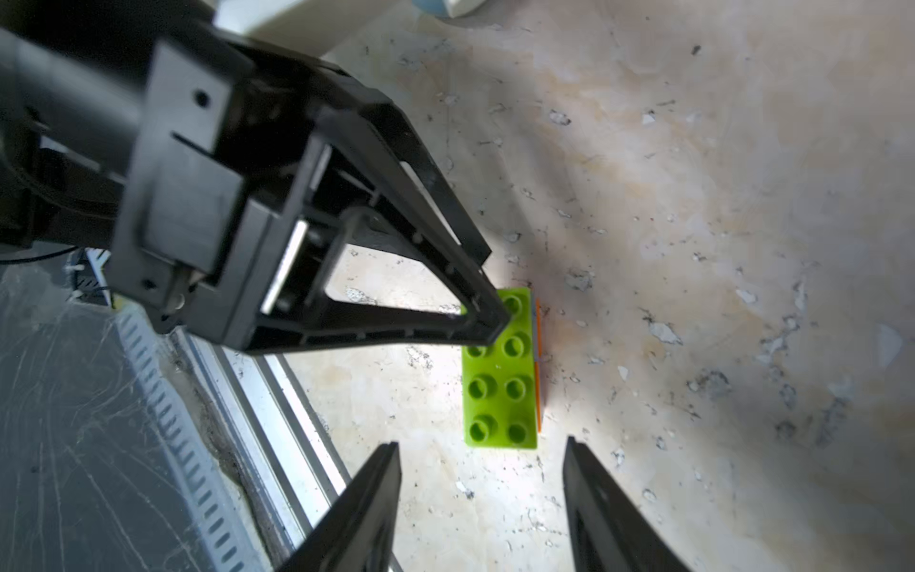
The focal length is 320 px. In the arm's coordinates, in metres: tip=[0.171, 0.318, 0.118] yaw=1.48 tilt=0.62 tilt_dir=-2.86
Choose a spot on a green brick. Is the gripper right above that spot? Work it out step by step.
Green brick: pixel (500, 368)
Where the gripper would land: (493, 423)
Gap right in the picture ≈ 0.002 m
Gap up in the picture ≈ 0.020 m
Picture right, in the arm's axes = (cos(yaw), sin(yaw)) = (cos(1.48), sin(1.48)) = (0.091, 0.996)
Picture up, in the arm's axes = (-sin(yaw), cos(yaw)) = (-0.996, 0.091)
Move = gap right · picture right + gap up · picture up = 0.002 · (0.091, 0.996) + 0.020 · (-0.996, 0.091) = (-0.020, 0.004) m
Target = tip + move = (0.171, 0.318) + (-0.020, 0.004) = (0.151, 0.322) m
Length of the move = √((-0.020)² + 0.004²) = 0.02040 m
Lined up (within 0.02 m)? 0.02040 ≥ 0.02, so no
